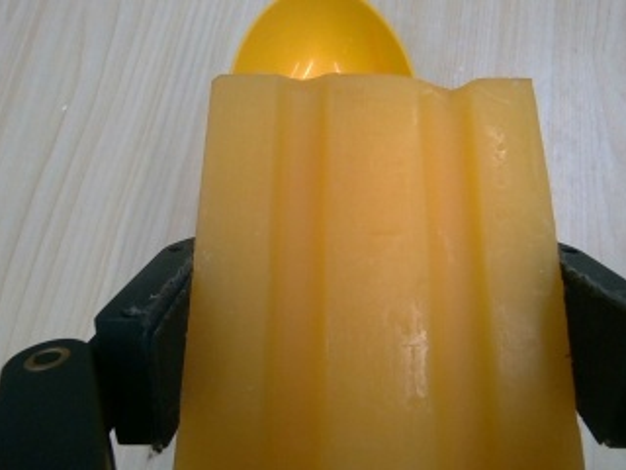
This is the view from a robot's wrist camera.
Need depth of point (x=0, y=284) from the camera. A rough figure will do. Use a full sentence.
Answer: The depth of point (x=0, y=284) is 228 mm.
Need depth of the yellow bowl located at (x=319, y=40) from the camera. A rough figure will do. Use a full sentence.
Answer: The depth of the yellow bowl located at (x=319, y=40) is 223 mm.
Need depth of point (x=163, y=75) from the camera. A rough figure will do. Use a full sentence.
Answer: The depth of point (x=163, y=75) is 246 mm.
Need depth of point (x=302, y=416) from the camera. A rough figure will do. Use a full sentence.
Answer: The depth of point (x=302, y=416) is 71 mm.
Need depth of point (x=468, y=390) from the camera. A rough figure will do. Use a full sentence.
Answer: The depth of point (x=468, y=390) is 72 mm.
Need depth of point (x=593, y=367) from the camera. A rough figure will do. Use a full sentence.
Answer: The depth of point (x=593, y=367) is 71 mm.
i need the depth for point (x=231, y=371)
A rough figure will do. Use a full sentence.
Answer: Point (x=231, y=371) appears at a camera distance of 74 mm.
